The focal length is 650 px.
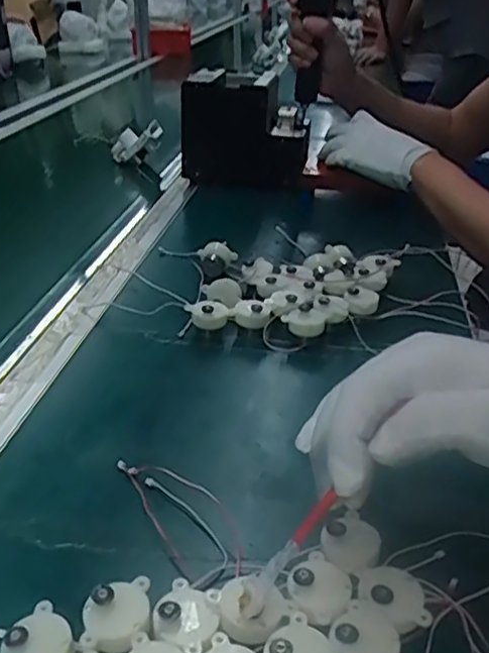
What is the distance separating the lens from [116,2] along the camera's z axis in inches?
96.39

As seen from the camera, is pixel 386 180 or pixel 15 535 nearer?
pixel 15 535

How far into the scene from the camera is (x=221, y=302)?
1.973 ft

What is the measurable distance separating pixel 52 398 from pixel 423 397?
315mm

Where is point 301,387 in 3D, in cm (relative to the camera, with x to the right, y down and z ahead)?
(4.6, 4.9, 53.0)

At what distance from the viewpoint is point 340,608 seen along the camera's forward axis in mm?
318

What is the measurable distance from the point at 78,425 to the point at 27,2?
2025 millimetres

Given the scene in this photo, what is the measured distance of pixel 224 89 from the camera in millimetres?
897

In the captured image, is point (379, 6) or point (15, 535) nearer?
point (15, 535)

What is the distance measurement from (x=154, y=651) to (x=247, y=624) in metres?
0.045

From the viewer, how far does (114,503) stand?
40.8 centimetres

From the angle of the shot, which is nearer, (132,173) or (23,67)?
(132,173)

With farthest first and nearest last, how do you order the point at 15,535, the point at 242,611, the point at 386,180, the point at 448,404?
the point at 386,180, the point at 15,535, the point at 242,611, the point at 448,404

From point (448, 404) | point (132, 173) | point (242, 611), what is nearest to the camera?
point (448, 404)

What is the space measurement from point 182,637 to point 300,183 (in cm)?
72.3

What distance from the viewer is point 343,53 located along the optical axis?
0.892m

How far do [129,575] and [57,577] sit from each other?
4.0cm

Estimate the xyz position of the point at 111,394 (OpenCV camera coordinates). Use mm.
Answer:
(-105, 54, 512)

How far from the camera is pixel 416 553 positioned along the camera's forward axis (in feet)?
1.236

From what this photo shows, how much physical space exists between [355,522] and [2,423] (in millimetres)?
267

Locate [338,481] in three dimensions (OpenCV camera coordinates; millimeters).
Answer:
(41, 68, 285)

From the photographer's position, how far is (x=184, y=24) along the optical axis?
1.963 meters

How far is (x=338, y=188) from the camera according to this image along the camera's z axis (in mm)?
900
